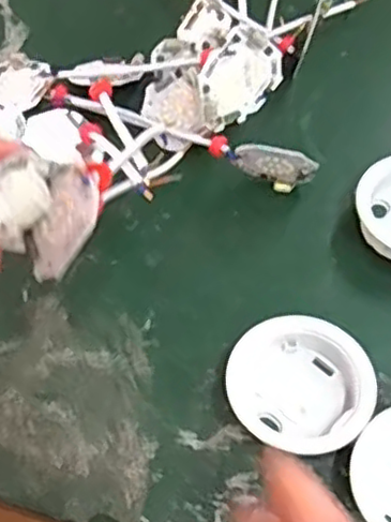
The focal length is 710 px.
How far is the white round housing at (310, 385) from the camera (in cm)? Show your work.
Endpoints: (224, 385), (377, 385)
True size ≈ 7.9 cm
Size in pixels = 377 - 224 = 153 px
Depth = focal length · true size / size in pixels = 710 · 7.9 / 153 = 36.7 cm
